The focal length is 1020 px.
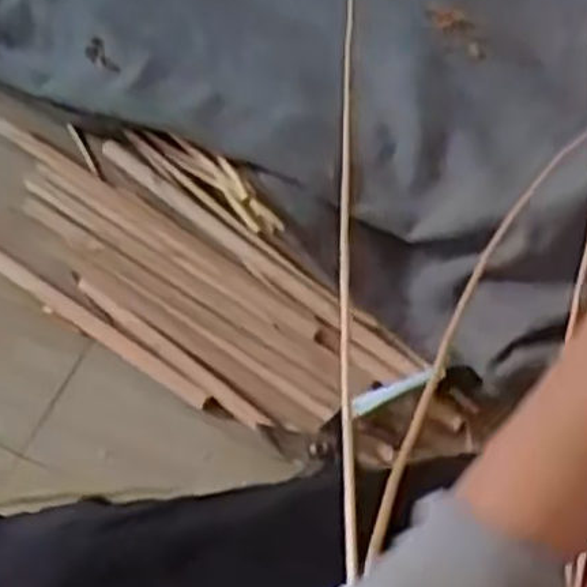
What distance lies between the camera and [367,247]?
2.809ft

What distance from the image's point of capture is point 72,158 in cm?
93.7

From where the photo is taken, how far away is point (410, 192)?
0.842m

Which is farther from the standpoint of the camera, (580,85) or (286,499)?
(580,85)

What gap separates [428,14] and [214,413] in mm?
377

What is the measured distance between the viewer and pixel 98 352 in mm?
851

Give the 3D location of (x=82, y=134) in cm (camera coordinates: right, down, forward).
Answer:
(-19.4, -14.6, 94.7)

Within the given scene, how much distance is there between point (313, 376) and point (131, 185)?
0.249m

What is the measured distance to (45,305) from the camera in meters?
0.871

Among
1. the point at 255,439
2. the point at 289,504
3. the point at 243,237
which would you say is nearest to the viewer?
the point at 289,504

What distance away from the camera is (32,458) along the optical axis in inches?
31.76

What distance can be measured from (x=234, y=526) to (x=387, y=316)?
450mm

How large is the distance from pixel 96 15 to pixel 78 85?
7.4 cm

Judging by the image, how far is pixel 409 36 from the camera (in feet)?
2.827

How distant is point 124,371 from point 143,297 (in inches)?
2.62

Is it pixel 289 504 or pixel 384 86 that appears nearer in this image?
pixel 289 504

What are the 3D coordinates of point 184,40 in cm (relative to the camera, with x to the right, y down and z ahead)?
(-9.7, -22.6, 92.3)

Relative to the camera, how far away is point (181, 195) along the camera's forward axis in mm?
917

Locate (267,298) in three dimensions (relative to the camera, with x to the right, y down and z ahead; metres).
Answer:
(-0.022, 0.005, 0.867)

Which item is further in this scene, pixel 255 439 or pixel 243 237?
pixel 243 237

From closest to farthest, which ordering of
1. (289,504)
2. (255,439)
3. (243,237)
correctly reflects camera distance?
1. (289,504)
2. (255,439)
3. (243,237)

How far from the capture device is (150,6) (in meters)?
0.945

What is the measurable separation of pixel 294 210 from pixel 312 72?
0.126 metres
